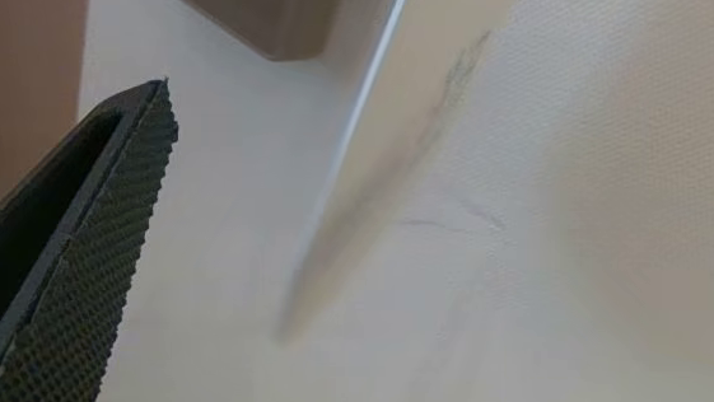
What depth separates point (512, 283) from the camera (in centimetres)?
25.8

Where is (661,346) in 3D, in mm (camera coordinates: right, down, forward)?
(88, 42, 235)

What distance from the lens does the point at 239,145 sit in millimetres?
309

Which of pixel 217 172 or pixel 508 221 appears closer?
pixel 508 221

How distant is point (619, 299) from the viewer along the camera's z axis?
236 millimetres

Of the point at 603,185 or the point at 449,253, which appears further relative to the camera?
the point at 449,253

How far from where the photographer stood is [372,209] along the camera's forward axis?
0.281m

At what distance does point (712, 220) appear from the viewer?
8.18 inches

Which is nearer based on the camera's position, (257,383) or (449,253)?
(449,253)

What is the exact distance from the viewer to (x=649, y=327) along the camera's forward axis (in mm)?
235

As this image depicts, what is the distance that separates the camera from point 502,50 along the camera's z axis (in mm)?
223

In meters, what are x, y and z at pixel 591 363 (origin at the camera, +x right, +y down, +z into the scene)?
(0.073, 0.050, 0.254)

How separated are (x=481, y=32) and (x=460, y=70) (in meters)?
0.014

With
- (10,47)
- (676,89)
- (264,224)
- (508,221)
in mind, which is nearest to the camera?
(676,89)

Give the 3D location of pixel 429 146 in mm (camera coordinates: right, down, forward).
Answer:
(23, -17, 253)

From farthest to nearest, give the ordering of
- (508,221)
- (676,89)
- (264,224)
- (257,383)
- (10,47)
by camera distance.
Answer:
1. (10,47)
2. (257,383)
3. (264,224)
4. (508,221)
5. (676,89)

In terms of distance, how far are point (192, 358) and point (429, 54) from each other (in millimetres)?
221

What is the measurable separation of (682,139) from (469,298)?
0.095 m

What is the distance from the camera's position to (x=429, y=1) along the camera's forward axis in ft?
0.756

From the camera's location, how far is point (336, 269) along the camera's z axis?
307mm

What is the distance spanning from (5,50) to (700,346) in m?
0.584

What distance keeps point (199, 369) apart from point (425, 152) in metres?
0.197

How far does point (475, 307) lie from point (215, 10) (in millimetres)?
126
